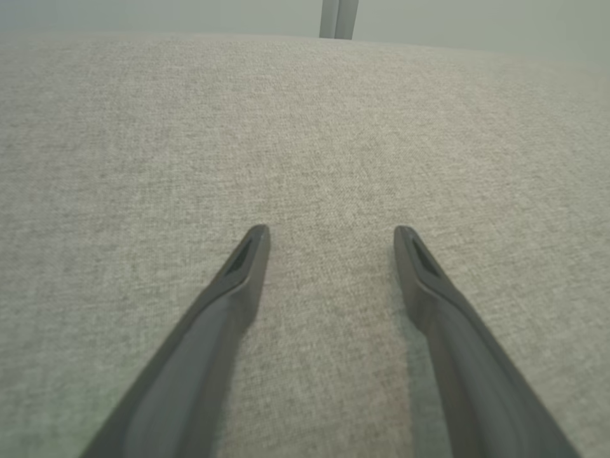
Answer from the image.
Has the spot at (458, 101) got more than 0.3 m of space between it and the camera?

Nope

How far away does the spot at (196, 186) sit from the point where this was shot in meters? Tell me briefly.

0.11 m from the camera.

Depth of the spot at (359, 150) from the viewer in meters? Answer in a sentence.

It's roughly 0.14 m from the lens.

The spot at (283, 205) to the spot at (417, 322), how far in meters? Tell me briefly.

About 0.06 m apart.

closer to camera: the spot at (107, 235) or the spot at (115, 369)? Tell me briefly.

The spot at (115, 369), I think.

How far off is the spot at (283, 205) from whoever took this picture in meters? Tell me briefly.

Somewhere near 0.11 m.

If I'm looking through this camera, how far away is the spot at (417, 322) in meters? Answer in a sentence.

It's roughly 0.08 m from the lens.

